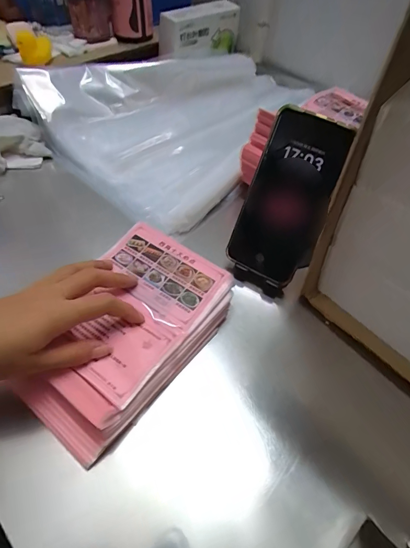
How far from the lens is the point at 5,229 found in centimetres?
61.2

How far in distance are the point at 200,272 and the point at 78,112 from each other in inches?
13.84

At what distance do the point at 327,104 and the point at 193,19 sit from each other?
0.983 ft

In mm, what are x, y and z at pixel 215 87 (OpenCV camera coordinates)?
(18, -322, 616)

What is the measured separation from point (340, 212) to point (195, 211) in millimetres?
187

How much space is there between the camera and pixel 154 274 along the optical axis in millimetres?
354

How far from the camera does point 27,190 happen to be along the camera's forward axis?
1.717ft

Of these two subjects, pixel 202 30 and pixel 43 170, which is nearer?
pixel 43 170

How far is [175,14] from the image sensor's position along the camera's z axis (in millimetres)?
589

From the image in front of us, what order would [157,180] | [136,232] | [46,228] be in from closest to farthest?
[136,232] → [157,180] → [46,228]

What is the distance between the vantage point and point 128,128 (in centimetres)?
53.7

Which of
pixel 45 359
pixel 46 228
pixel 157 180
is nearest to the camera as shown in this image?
pixel 45 359

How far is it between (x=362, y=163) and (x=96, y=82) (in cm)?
44.6

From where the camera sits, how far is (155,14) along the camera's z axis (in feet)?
2.032

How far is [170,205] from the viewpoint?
17.12 inches

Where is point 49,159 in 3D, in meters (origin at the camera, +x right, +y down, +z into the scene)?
(-0.223, -0.164, 0.509)

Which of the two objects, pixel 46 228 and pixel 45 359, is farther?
pixel 46 228

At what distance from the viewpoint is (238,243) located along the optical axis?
0.387 metres

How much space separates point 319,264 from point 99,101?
41.2 cm

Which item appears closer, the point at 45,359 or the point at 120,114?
the point at 45,359

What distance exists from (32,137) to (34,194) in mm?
81

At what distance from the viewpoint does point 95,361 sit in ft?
0.960

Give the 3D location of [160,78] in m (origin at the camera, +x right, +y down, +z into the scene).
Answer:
(-0.070, -0.310, 0.565)
